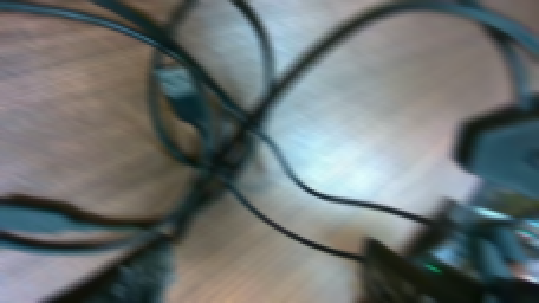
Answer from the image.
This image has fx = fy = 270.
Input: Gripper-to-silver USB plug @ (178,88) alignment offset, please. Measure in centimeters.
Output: left: 4.2, up: 4.2
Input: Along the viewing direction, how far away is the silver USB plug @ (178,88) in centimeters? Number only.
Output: 12.8
